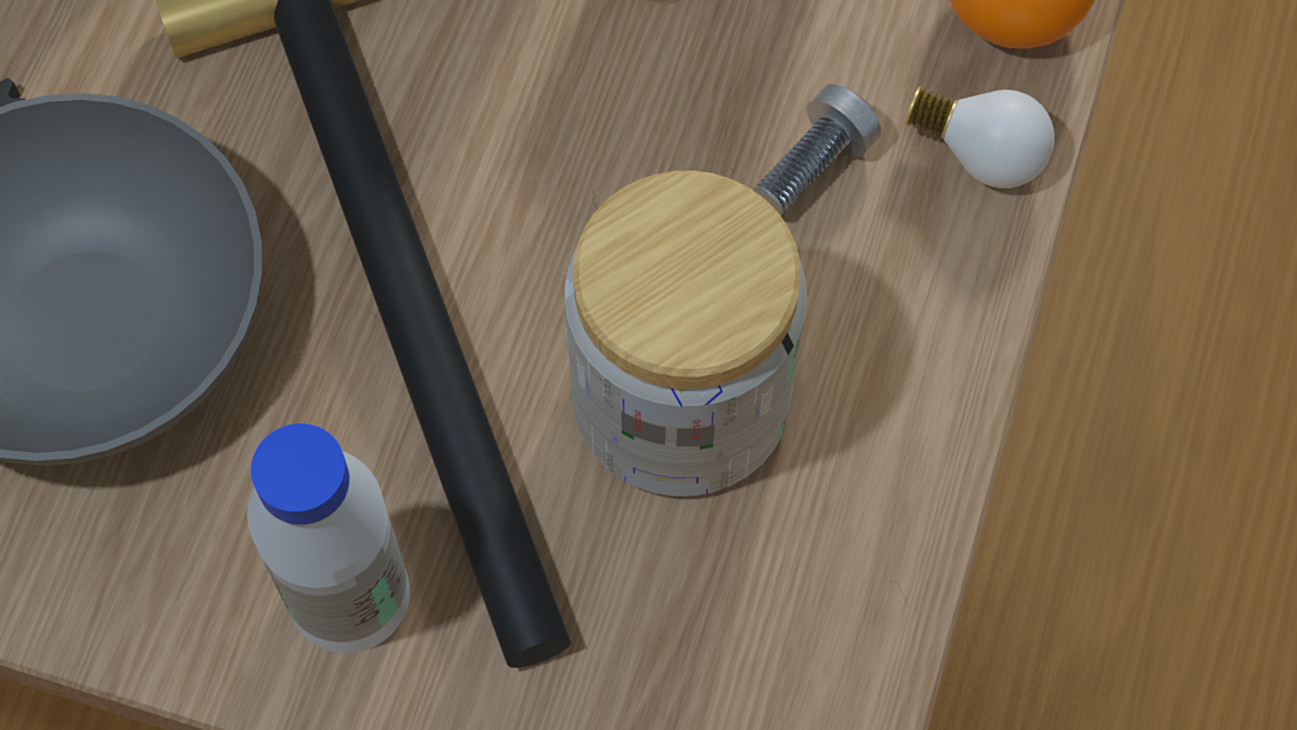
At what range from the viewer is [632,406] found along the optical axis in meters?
0.786

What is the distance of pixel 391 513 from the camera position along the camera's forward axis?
862mm

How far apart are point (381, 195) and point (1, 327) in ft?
0.516

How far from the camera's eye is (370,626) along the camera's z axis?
82.0 centimetres

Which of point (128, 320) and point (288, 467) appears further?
point (128, 320)

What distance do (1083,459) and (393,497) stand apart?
1.056 m

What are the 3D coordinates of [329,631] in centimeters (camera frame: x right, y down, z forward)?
(-11.5, 9.6, 81.5)

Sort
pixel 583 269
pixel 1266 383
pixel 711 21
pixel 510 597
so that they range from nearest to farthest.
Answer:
pixel 583 269 < pixel 510 597 < pixel 711 21 < pixel 1266 383

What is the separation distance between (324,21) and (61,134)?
114 millimetres

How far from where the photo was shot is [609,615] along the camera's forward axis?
2.779 ft

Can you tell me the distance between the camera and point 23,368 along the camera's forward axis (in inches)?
34.68

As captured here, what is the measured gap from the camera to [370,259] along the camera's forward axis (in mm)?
880

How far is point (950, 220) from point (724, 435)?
0.163m

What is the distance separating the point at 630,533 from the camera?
86.0 cm

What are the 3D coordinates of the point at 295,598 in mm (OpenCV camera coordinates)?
(-123, 81, 786)

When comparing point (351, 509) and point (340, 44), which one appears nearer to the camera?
point (351, 509)

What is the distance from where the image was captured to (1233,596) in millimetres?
1778
